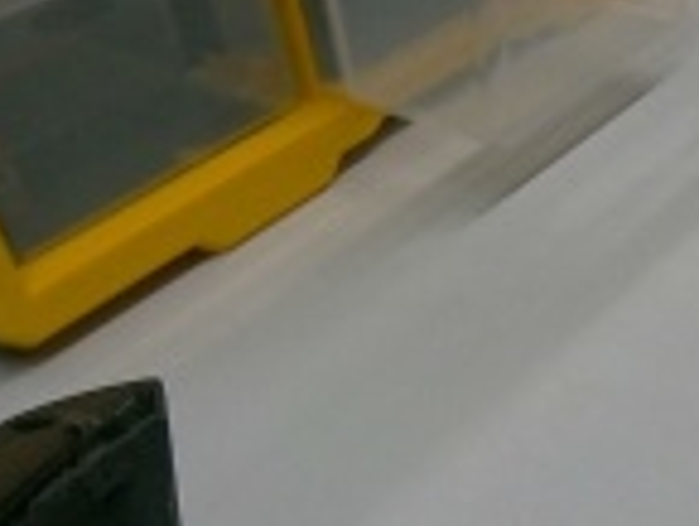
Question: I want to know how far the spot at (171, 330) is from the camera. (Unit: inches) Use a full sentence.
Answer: In this image, the depth of the spot at (171, 330) is roughly 13.1 inches.

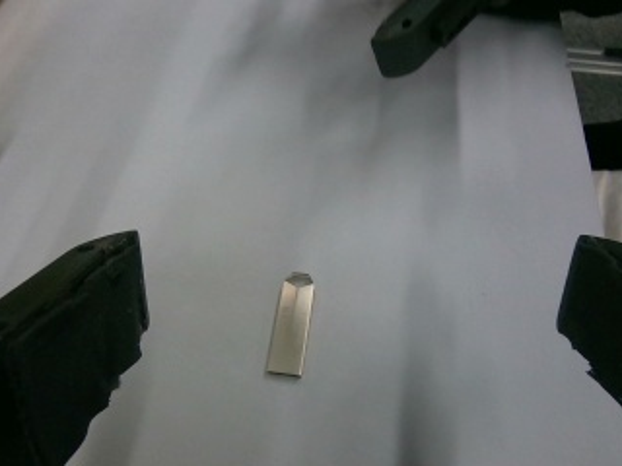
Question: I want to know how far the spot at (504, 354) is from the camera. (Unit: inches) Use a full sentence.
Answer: In this image, the depth of the spot at (504, 354) is roughly 5.8 inches.

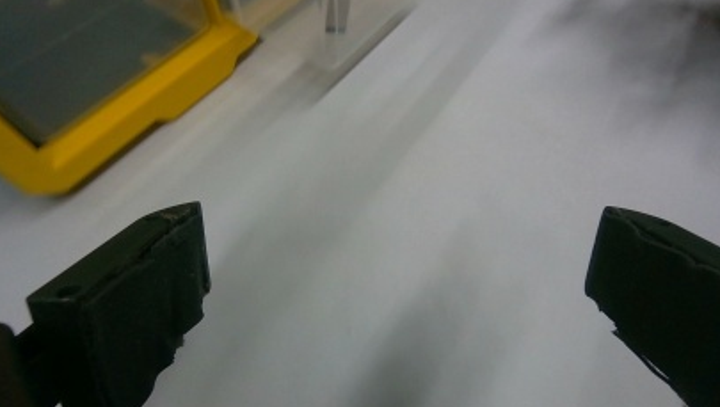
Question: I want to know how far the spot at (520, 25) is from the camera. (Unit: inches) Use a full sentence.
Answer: In this image, the depth of the spot at (520, 25) is roughly 10.7 inches.

